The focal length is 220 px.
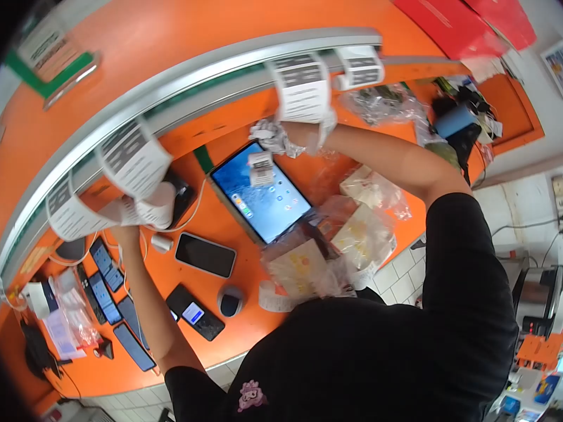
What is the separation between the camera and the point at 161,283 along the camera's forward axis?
489 mm

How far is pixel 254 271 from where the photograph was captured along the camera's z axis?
54.1cm

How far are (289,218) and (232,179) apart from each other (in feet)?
0.595

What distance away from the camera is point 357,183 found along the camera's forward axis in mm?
537

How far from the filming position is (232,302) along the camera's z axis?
0.468 m

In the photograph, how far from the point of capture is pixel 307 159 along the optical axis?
0.596m

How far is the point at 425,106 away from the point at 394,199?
413mm

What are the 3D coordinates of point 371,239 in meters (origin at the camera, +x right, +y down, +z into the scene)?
(0.179, 0.058, 0.404)

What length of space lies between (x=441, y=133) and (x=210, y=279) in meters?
0.962

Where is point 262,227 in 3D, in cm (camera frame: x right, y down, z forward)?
(-4.8, 4.1, 54.8)

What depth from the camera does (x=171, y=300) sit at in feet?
1.587

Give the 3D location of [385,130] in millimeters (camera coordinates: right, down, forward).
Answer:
(348, -277, 638)

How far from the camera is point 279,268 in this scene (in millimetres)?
437

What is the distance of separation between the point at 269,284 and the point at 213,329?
0.211 m

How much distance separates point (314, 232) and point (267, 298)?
0.579 ft

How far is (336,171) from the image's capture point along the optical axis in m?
0.580

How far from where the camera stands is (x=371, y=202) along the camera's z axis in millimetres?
535

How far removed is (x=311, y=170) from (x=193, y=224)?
35.3 cm
